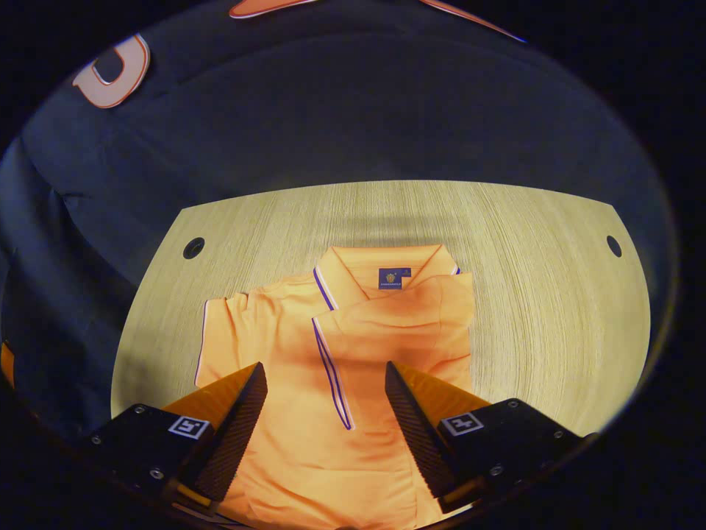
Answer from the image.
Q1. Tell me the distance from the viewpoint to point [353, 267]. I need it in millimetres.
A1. Its depth is about 303mm.

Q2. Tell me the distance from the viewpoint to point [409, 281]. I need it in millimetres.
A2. Its depth is about 283mm.

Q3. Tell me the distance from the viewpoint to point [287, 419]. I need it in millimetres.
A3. Its depth is about 221mm.

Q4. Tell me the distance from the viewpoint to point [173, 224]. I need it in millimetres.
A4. Its depth is about 432mm.

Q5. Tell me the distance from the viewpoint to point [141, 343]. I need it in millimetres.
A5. Its depth is about 283mm.

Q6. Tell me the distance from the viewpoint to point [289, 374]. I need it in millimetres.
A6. Its depth is about 244mm.

